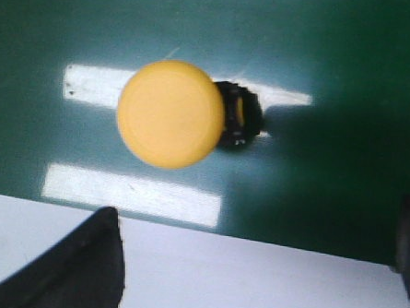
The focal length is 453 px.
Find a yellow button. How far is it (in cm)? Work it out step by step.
Position in the image: (170, 114)
Edge pixels: (116, 114), (225, 114)
Size in pixels = 225 - 116 = 109 px
Actual size ≈ 3.3 cm
Depth = focal length · actual size / size in pixels = 453 · 3.3 / 109 = 13.7 cm
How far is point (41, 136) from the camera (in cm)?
23.7
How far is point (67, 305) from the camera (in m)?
0.084
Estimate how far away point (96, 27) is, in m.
0.235
